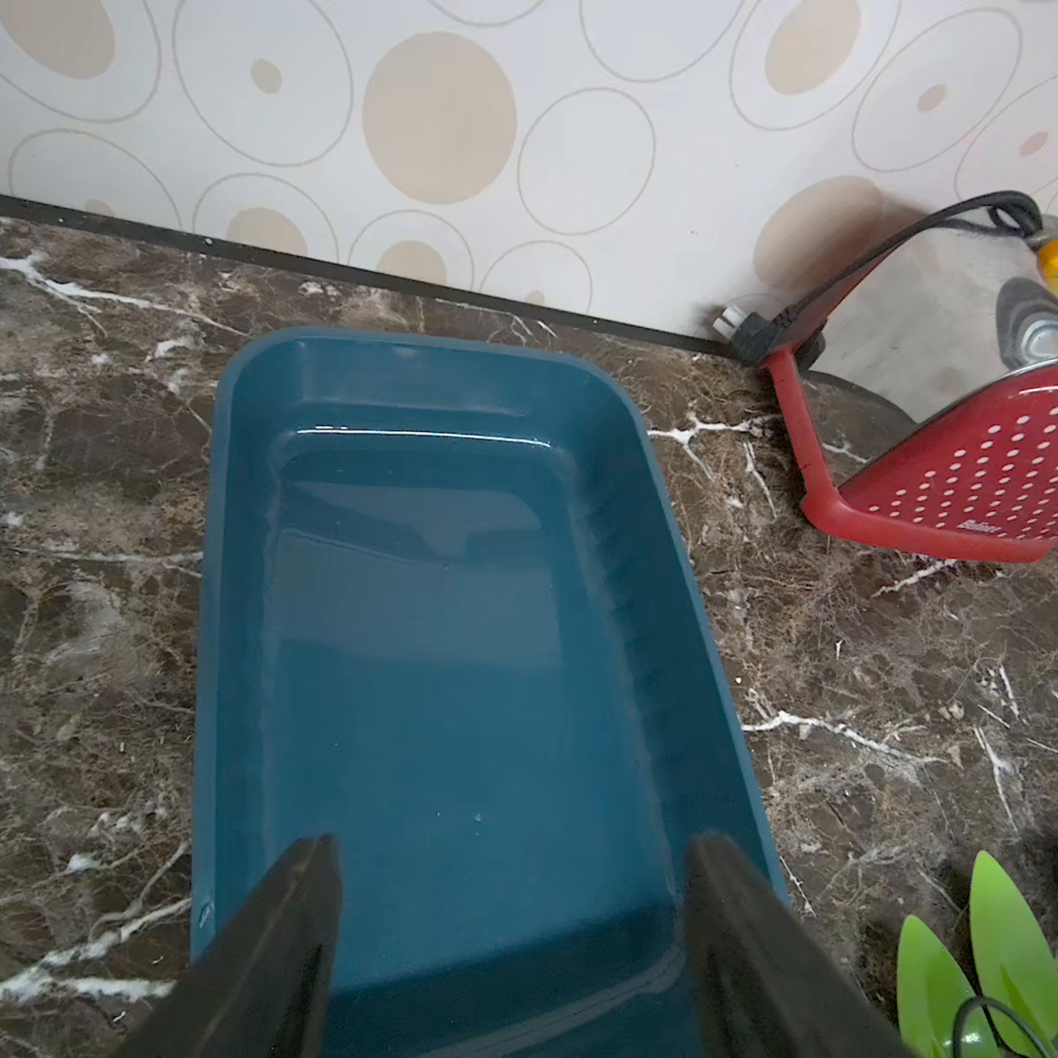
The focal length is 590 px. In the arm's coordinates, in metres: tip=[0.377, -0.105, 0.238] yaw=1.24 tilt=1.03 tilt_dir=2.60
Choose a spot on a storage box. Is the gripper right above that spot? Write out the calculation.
Storage box: at (450, 642)
Where the gripper would land: (355, 883)
Offset right in the picture ≈ 0.039 m
Offset up in the picture ≈ 0.114 m
Picture right, in the arm's axes = (cos(yaw), sin(yaw)) = (cos(1.24), sin(1.24)) = (0.325, 0.946)
Picture up, in the arm's axes = (-sin(yaw), cos(yaw)) = (-0.946, 0.325)
Move = offset right · picture right + offset up · picture up = 0.039 · (0.325, 0.946) + 0.114 · (-0.946, 0.325) = (-0.095, 0.074) m
Target = tip + move = (0.377, -0.105) + (-0.095, 0.074) = (0.282, -0.031) m
Length of the move = √((-0.095)² + 0.074²) = 0.120 m
Lined up (within 0.02 m)? 0.120 ≥ 0.02, so no
